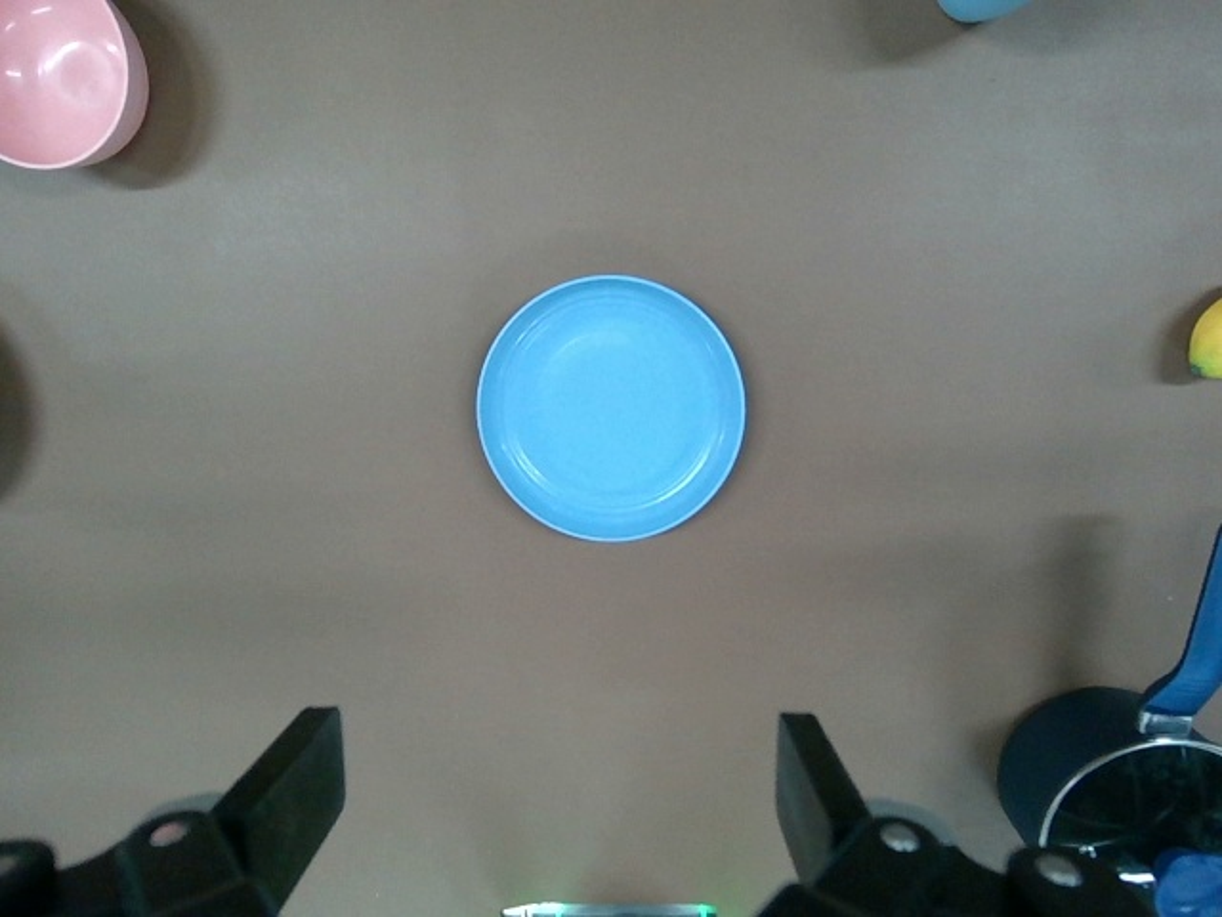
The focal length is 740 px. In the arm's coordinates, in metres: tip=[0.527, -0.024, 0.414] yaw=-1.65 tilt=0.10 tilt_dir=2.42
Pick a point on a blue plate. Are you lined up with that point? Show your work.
Blue plate: at (613, 400)
Going straight down, the gripper lands at: (628, 434)
Offset right in the image ≈ -0.011 m
Offset up in the image ≈ 0.027 m
Image right, in the arm's axes = (cos(yaw), sin(yaw)) = (cos(-1.65), sin(-1.65)) = (-0.079, -0.997)
Image up, in the arm's axes = (-sin(yaw), cos(yaw)) = (0.997, -0.079)
Move = offset right × image right + offset up × image up = -0.011 × (-0.079, -0.997) + 0.027 × (0.997, -0.079) = (0.028, 0.009) m
Goal = tip + move = (0.527, -0.024) + (0.028, 0.009) = (0.555, -0.015) m
Distance to move = √(0.028² + 0.009²) = 0.029 m
Lined up (within 0.02 m)? 0.029 ≥ 0.02, so no
